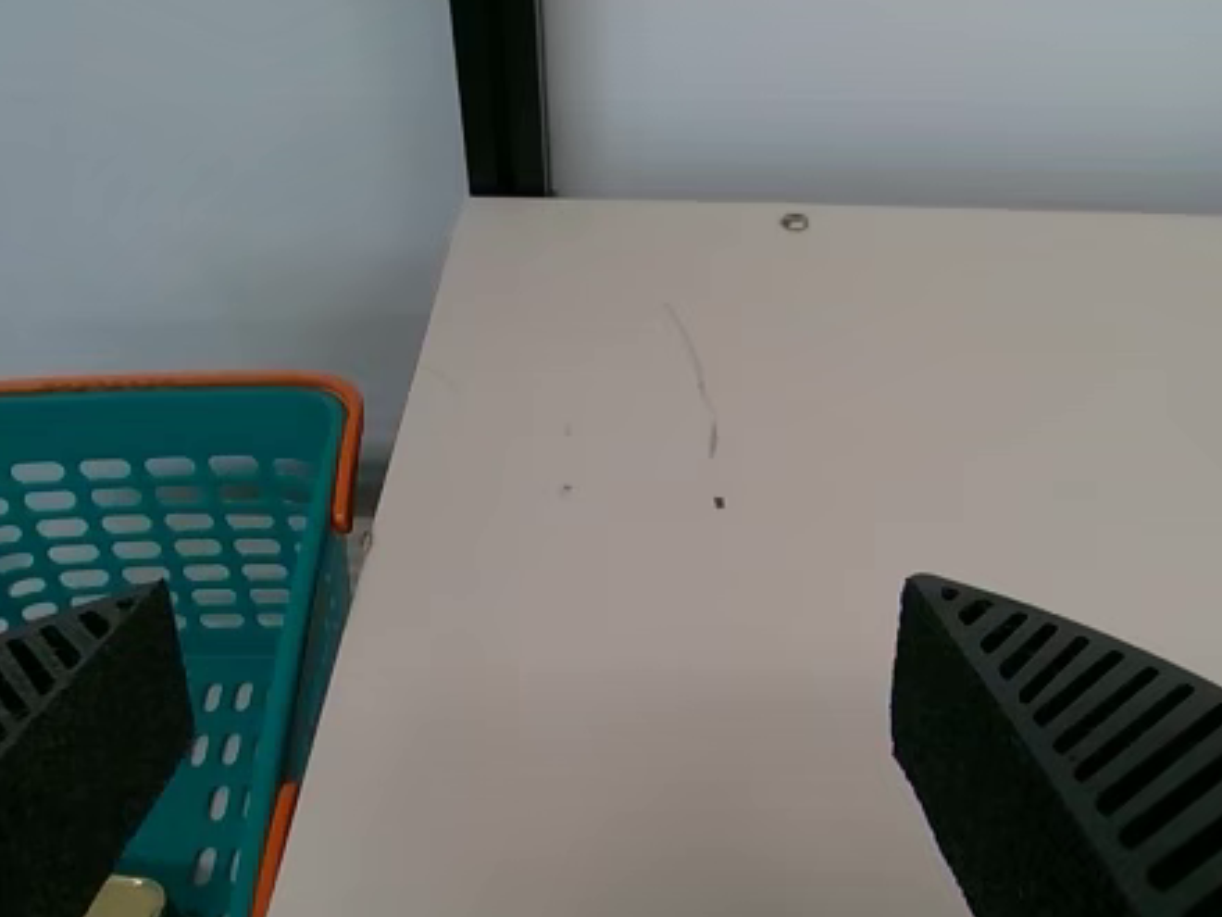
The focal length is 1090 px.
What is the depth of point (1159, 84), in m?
0.55
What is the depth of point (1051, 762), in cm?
9.2
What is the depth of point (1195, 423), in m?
0.44
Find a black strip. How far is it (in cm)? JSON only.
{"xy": [501, 65], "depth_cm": 50.8}
